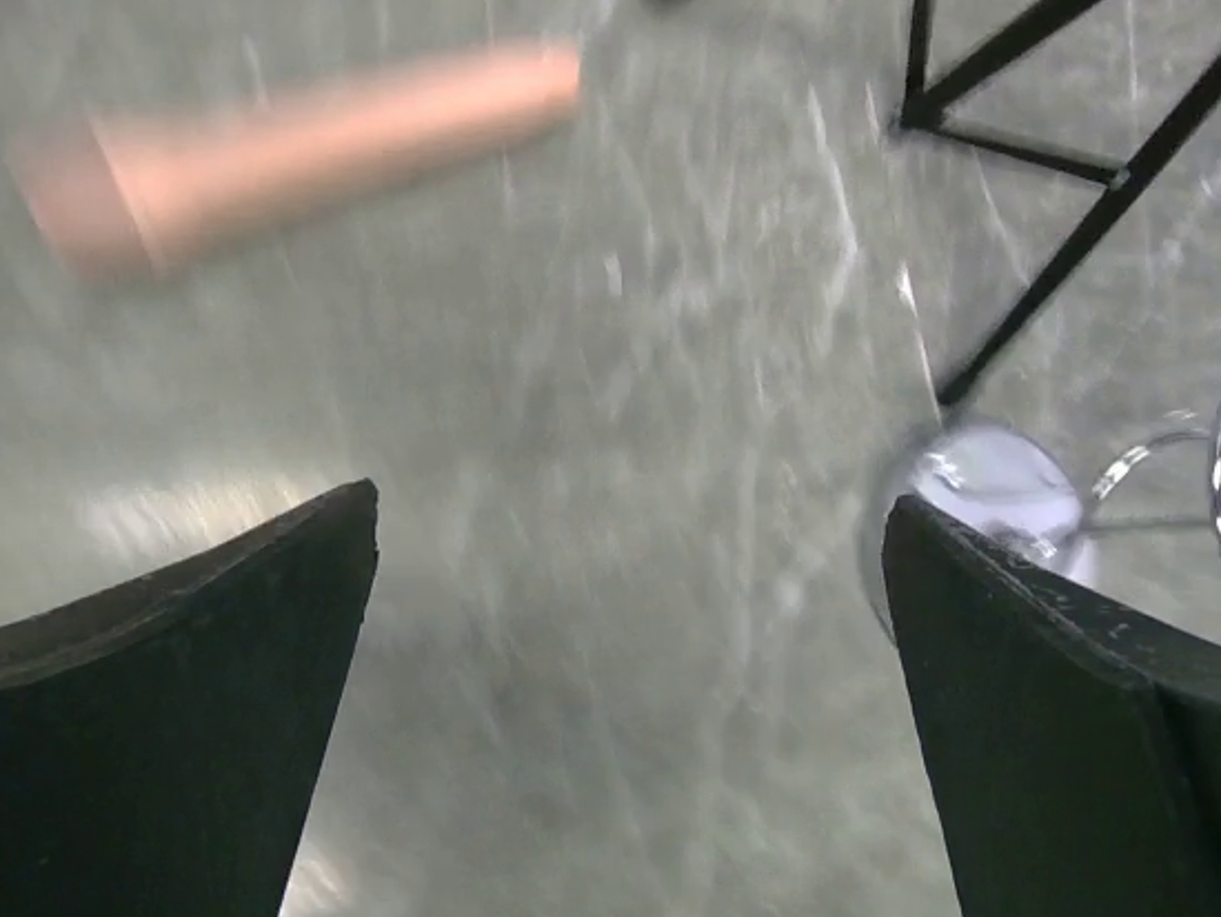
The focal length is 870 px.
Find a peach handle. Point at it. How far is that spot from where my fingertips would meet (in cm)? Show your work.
Where the fingertips would meet: at (628, 511), depth ≈ 14.9 cm
Peach handle: at (120, 192), depth ≈ 31.3 cm
Ahead = object depth - fingertip depth = 31.3 - 14.9 = 16.4 cm
Right of the fingertips ≈ -19.1 cm
Down from the fingertips ≈ -9.6 cm
Straight-line distance = sqrt(ahead^2 + right^2 + down^2) = sqrt(16.4^2 + (-19.1)^2 + (-9.6)^2) = 26.9 cm
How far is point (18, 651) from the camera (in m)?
0.08
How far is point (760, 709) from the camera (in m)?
0.42
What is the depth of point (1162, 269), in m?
0.59
